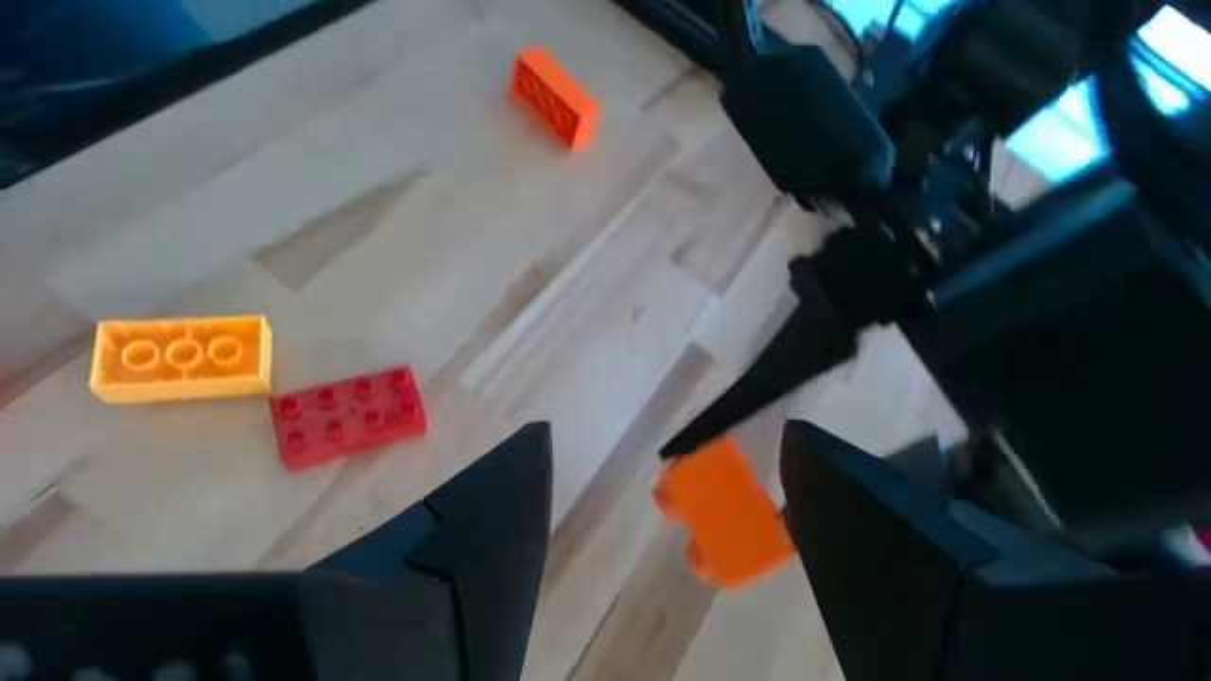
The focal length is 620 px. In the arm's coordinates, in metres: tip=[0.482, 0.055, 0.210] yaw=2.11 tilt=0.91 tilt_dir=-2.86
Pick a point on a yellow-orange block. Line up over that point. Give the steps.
Yellow-orange block: at (192, 358)
Where the gripper would land: (498, 595)
Gap right in the image: about -0.150 m
Gap up in the image: about 0.092 m
Image right, in the arm's axes = (cos(yaw), sin(yaw)) = (cos(2.11), sin(2.11)) = (-0.513, 0.858)
Image up, in the arm's axes = (-sin(yaw), cos(yaw)) = (-0.858, -0.513)
Move = gap right * image right + gap up * image up = -0.150 * (-0.513, 0.858) + 0.092 * (-0.858, -0.513) = (-0.002, -0.176) m
New position = tip + move = (0.482, 0.055) + (-0.002, -0.176) = (0.480, -0.121) m
Distance to move = sqrt((-0.002)^2 + (-0.176)^2) = 0.176 m
Already lined up (within 0.02 m)? 0.176 >= 0.02, so no
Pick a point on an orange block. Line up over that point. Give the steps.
Orange block: at (553, 95)
Where the gripper would land: (498, 595)
Gap right in the image: about 0.003 m
Gap up in the image: about 0.300 m
Image right, in the arm's axes = (cos(yaw), sin(yaw)) = (cos(2.11), sin(2.11)) = (-0.513, 0.858)
Image up, in the arm's axes = (-sin(yaw), cos(yaw)) = (-0.858, -0.513)
Move = gap right * image right + gap up * image up = 0.003 * (-0.513, 0.858) + 0.300 * (-0.858, -0.513) = (-0.259, -0.151) m
New position = tip + move = (0.482, 0.055) + (-0.259, -0.151) = (0.223, -0.096) m
Distance to move = sqrt((-0.259)^2 + (-0.151)^2) = 0.300 m
Already lined up (within 0.02 m)? 0.300 >= 0.02, so no
